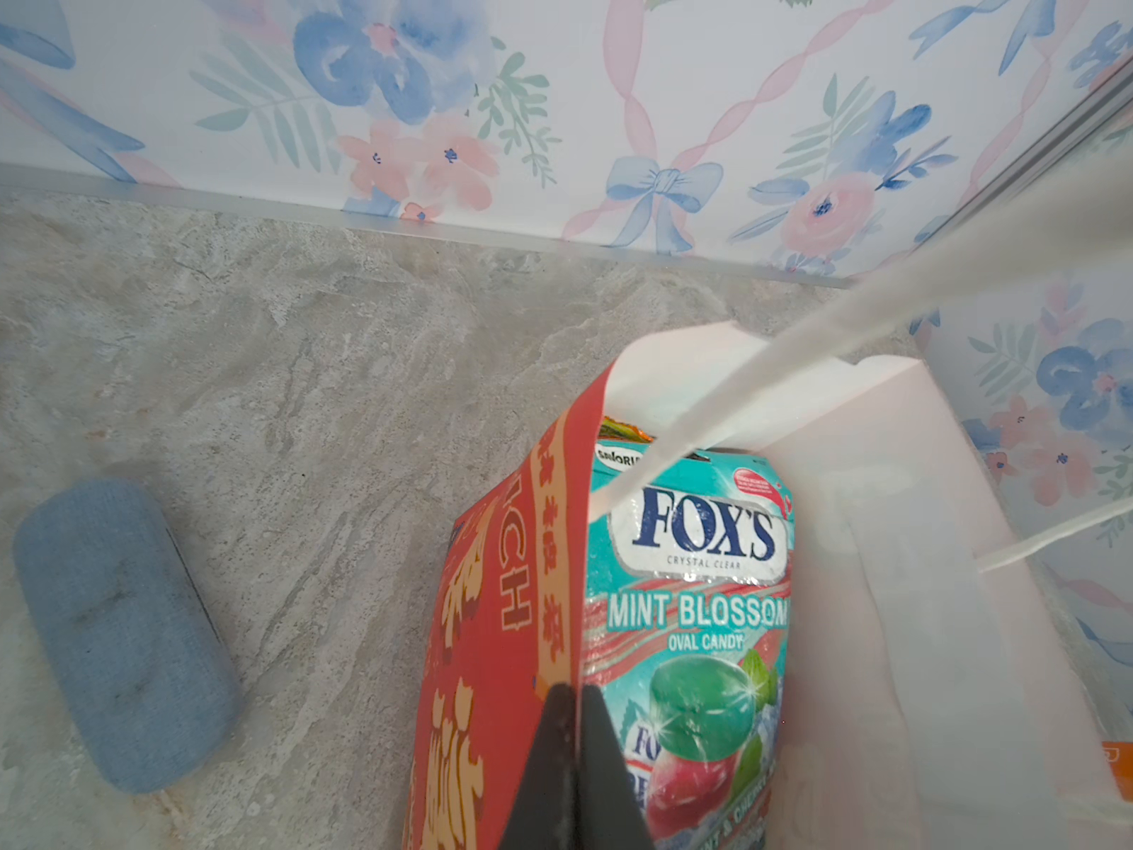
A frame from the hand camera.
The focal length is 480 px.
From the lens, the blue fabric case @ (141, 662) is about 23.9 centimetres away.
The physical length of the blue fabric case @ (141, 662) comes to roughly 15.7 centimetres.
